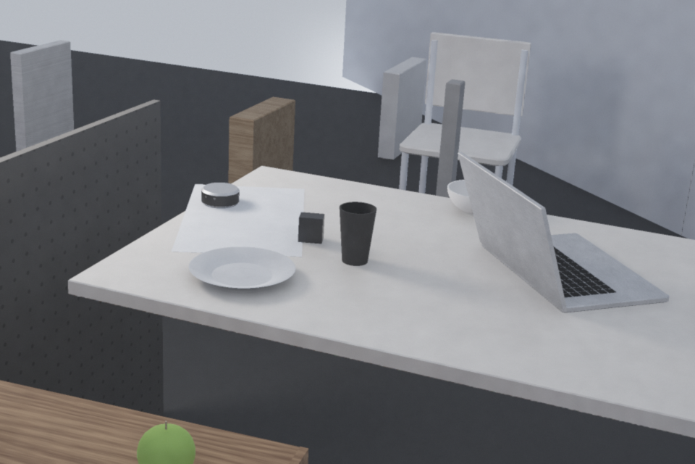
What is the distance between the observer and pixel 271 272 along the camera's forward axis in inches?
76.80

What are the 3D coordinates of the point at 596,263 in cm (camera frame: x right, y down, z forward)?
(49.9, 6.3, 206.5)

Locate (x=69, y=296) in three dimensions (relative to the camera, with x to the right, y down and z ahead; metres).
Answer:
(-0.656, 0.151, 2.423)

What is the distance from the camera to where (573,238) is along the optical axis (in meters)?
2.191

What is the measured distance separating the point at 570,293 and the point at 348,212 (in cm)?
45.5

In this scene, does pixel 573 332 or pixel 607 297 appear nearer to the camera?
pixel 573 332

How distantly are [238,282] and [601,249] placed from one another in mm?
791

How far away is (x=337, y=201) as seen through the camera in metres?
2.369

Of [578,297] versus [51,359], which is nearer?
[578,297]

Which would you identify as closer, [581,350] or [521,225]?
[581,350]

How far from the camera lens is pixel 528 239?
6.161ft

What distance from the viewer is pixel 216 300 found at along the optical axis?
1.832 meters

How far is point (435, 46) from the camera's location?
4321 millimetres

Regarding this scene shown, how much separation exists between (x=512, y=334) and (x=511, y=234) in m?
0.255

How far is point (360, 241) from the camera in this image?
199.2cm

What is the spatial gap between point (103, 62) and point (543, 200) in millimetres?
3770

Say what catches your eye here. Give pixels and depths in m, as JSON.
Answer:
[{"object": "laptop", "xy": [533, 251], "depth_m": 1.882}, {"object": "cup", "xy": [356, 231], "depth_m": 1.982}]

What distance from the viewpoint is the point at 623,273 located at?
202.3 centimetres
